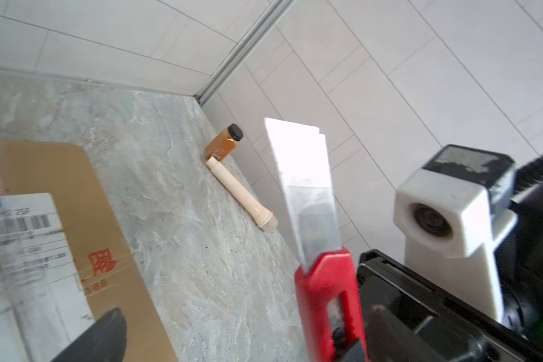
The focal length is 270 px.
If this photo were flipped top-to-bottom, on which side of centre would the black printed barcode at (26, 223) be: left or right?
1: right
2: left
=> 2
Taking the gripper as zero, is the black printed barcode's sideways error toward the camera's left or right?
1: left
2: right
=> 1
